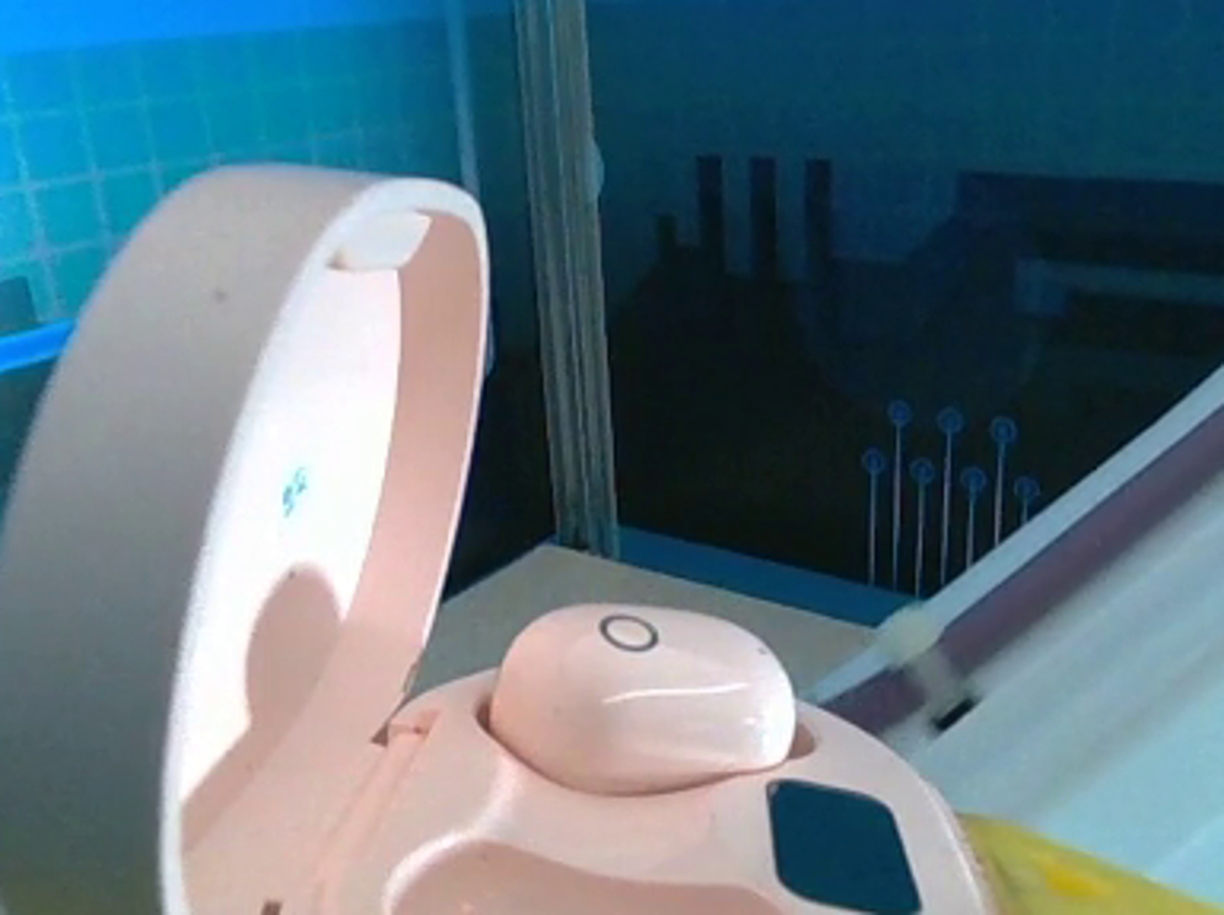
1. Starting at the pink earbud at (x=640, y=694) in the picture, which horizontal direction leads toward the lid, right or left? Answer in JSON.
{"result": "left"}
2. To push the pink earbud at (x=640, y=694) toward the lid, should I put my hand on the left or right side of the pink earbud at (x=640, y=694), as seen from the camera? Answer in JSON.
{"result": "right"}
